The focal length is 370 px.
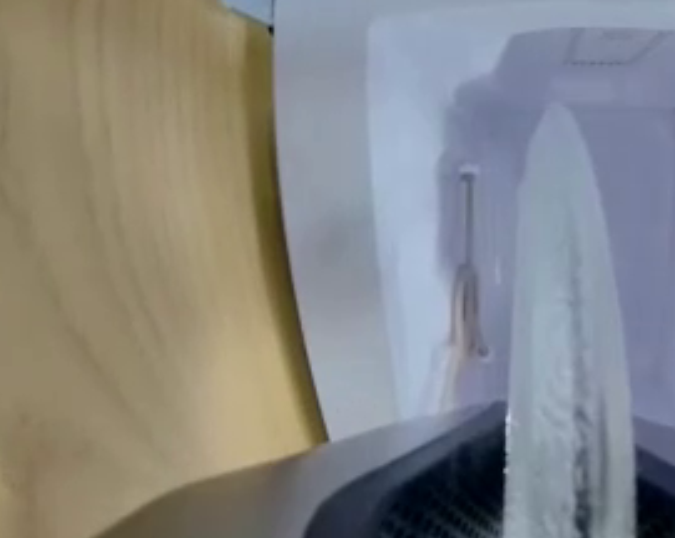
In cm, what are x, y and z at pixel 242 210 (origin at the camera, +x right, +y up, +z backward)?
(-2.9, 1.7, -12.2)

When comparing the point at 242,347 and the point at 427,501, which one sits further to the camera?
the point at 242,347

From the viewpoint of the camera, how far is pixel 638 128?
22.3cm

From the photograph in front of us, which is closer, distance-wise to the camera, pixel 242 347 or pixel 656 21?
pixel 656 21

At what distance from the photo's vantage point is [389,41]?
0.096 meters

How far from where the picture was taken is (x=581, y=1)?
63mm

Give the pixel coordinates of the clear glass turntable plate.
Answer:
[566, 339]

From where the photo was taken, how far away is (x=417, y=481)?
7.7 cm

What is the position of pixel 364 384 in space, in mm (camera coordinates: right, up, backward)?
(7, -37, -124)

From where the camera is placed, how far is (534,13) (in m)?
0.073

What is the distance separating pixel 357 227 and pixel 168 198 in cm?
4.9

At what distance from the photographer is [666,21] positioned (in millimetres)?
57

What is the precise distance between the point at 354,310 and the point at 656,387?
0.335m

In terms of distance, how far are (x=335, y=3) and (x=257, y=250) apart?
0.076 meters

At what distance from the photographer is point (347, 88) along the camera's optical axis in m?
0.098

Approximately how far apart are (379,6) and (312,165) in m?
0.046

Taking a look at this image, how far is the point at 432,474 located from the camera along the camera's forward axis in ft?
0.260

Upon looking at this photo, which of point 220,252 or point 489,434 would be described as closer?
point 489,434
